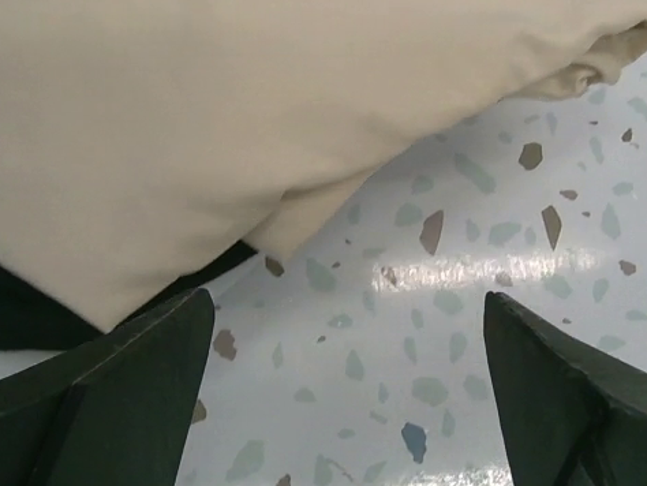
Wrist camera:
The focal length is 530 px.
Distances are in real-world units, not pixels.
Prompt: Please estimate how far the spot at pixel [582, 215] lies from the spot at pixel [277, 118]. Roughly is fine.
Response: About 232 mm

Prompt: Out of the spot at pixel [561, 150] and the spot at pixel [15, 10], which is closer in?
Response: The spot at pixel [15, 10]

Prompt: Please report the distance between the lens and the spot at pixel [245, 172]. Roughly is fine.
Response: About 158 mm

